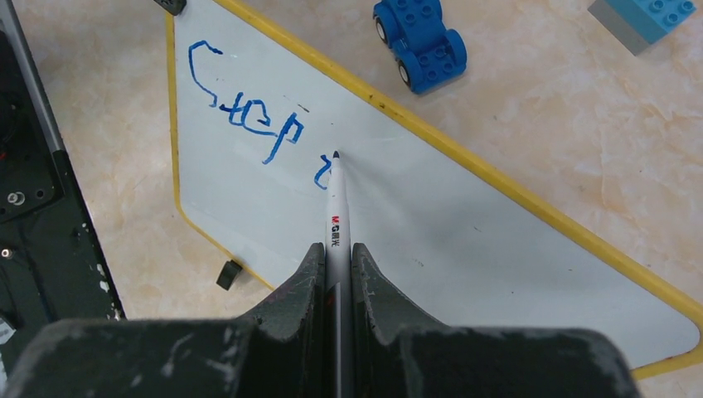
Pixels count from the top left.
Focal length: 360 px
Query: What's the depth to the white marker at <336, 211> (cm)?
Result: 15.0 centimeters
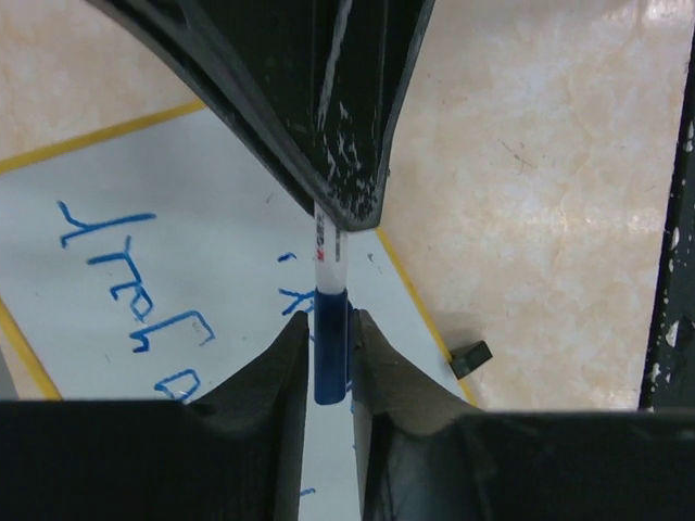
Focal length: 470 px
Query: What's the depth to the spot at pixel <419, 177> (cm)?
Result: 33.2 centimeters
